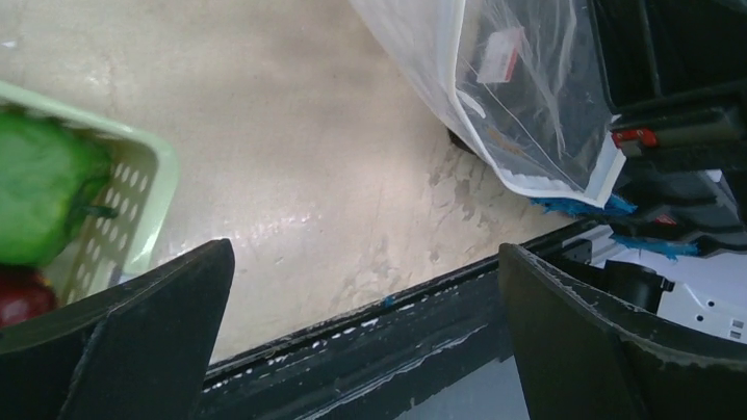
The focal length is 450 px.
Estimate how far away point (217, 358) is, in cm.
32.7
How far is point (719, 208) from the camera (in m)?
0.41
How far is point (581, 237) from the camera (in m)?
0.65
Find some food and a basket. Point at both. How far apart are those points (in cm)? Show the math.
Food: at (23, 173), depth ≈ 18.7 cm
Basket: at (106, 256), depth ≈ 22.4 cm
Gap across the image ≈ 4.3 cm
Depth gap = 22.4 − 18.7 = 3.7 cm
Total distance = √(gap across the image² + depth gap²) = √(4.3² + 3.7²) = 5.7 cm
